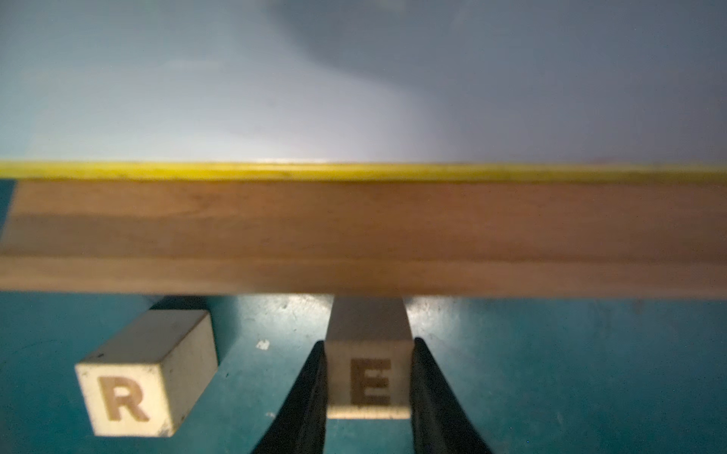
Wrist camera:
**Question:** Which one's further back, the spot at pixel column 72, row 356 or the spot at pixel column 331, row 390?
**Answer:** the spot at pixel column 72, row 356

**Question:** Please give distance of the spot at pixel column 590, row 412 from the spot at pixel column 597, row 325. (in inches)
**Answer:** It comes to 1.7 inches.

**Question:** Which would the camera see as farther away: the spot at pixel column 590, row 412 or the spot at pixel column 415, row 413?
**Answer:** Looks like the spot at pixel column 590, row 412.

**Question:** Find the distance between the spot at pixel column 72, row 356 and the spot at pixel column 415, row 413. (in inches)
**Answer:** Roughly 6.2 inches in a straight line.

